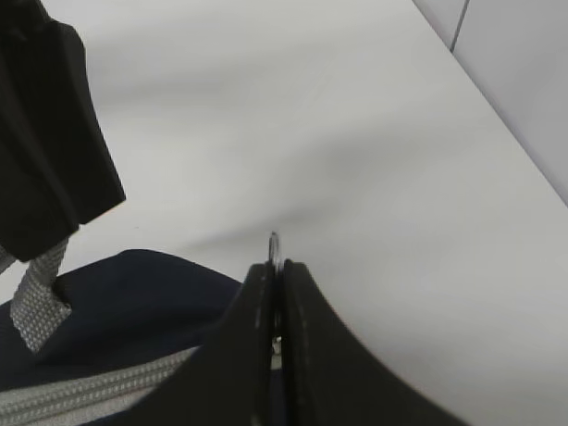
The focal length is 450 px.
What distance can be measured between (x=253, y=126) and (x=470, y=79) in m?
0.215

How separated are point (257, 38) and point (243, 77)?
5.9cm

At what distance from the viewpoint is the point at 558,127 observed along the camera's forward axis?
1.169ft

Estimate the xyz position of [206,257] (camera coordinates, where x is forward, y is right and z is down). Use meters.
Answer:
(0.374, -0.063, 0.037)

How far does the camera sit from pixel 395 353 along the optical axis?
32.1 centimetres

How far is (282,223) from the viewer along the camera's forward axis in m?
0.382

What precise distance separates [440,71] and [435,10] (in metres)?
0.082

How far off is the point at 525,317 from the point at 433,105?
0.670 ft

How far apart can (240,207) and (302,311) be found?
0.307 m

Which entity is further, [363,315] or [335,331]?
[363,315]

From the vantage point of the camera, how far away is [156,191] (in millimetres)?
412

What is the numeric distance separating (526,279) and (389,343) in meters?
0.112

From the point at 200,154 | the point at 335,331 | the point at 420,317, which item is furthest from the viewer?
the point at 200,154

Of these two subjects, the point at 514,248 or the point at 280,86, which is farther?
the point at 280,86

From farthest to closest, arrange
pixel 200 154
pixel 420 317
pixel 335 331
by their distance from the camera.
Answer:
pixel 200 154 → pixel 420 317 → pixel 335 331

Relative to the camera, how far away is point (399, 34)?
0.477 m

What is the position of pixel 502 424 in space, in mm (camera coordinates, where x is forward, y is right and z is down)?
(293, 138, 133)

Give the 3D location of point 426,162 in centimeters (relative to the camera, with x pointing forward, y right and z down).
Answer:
(39.6, 12.4, -4.4)

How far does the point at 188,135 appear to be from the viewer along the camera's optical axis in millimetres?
440

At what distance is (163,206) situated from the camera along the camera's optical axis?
1.324 feet

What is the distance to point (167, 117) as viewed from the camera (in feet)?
1.492

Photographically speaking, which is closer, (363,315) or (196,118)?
(363,315)

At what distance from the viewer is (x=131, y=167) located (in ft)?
1.403
